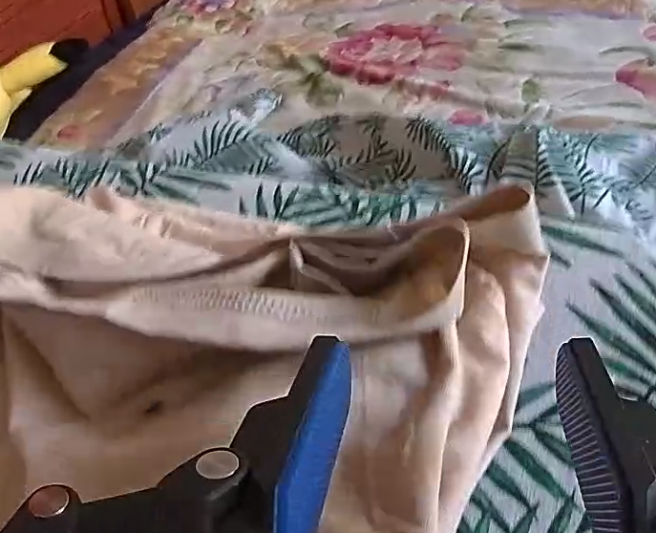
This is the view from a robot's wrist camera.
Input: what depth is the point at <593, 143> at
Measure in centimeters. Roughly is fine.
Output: 65 cm or so.
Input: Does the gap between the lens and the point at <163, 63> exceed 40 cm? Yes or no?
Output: yes
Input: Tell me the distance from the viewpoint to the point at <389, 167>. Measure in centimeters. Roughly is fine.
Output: Roughly 67 cm.
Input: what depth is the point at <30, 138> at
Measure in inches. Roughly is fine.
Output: It's 35 in away.
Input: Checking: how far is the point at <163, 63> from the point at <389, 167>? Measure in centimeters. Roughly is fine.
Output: It comes to 64 cm.
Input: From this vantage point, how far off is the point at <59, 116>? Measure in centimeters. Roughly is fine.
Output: Roughly 95 cm from the viewpoint.
